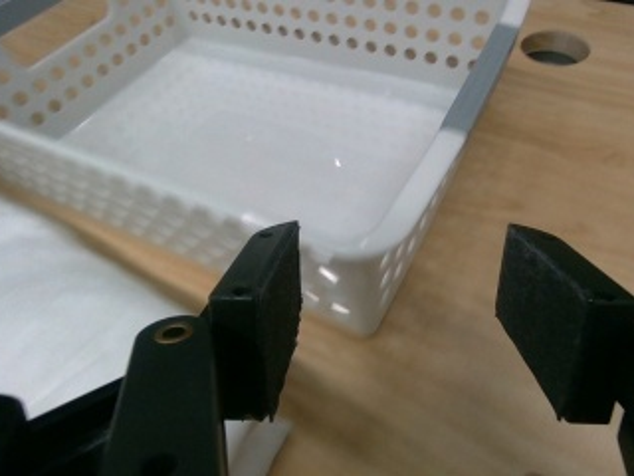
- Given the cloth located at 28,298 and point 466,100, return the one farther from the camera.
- Looking at the cloth located at 28,298 and point 466,100, the one further back is the cloth located at 28,298.
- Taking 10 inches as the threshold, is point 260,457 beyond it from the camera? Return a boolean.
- false
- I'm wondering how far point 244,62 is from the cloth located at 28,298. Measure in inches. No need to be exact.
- Between the cloth located at 28,298 and point 244,62, the distance is 9 inches.
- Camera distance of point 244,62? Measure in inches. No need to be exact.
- The estimated depth of point 244,62 from the camera is 14 inches.
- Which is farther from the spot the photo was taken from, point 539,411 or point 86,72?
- Of point 539,411 and point 86,72, the one with the larger depth is point 86,72.
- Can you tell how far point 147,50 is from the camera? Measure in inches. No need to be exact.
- From the lens, point 147,50 is about 14 inches away.
